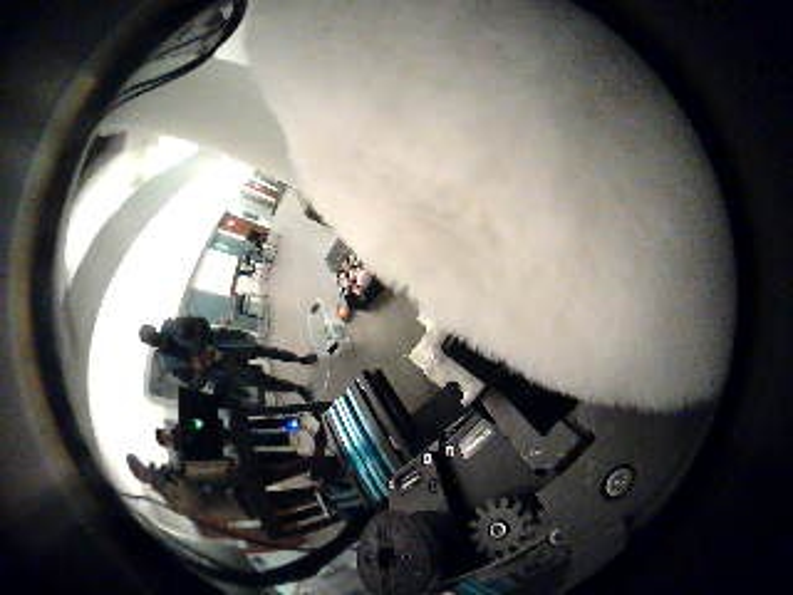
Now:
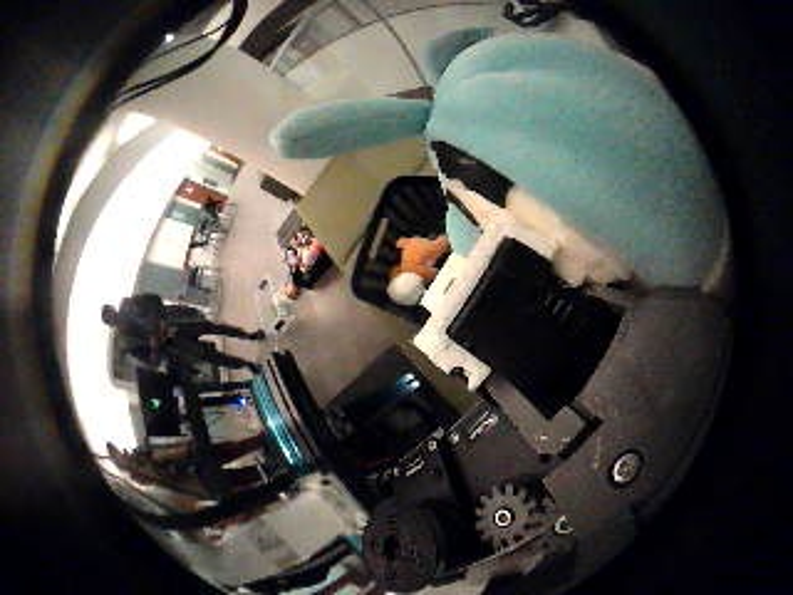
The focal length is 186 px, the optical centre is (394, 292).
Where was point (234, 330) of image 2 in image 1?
[284, 354]
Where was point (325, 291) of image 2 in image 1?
[381, 313]
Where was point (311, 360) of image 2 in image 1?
hidden
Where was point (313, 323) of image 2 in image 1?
[369, 345]
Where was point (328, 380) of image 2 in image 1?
hidden
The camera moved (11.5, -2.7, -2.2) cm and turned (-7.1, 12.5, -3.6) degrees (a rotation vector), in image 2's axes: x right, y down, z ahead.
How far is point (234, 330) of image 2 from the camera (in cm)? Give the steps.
Same point in image 1: (284, 354)
Lens distortion: too large to triangulate
Depth by eye ≈ 143.7 cm
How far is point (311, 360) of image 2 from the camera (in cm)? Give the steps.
Same point in image 1: hidden, so can't triangulate
Depth by eye ≈ 132.8 cm
